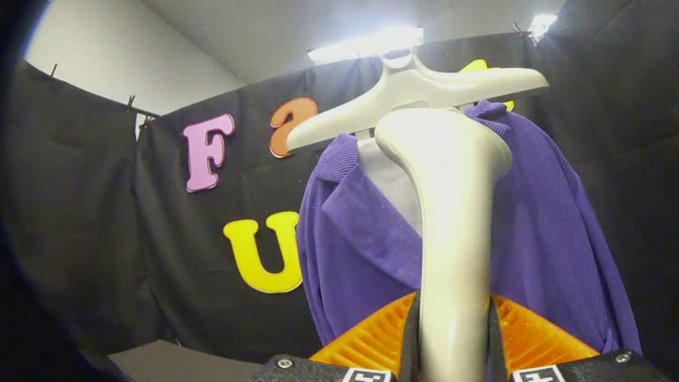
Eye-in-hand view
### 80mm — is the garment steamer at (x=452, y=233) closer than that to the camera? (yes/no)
No

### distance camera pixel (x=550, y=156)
~26.3cm

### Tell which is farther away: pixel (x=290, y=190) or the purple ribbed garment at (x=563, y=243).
Pixel (x=290, y=190)

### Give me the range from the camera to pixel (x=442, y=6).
~214.5cm

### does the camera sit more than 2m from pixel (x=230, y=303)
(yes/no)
No

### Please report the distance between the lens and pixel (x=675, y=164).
~34.4cm

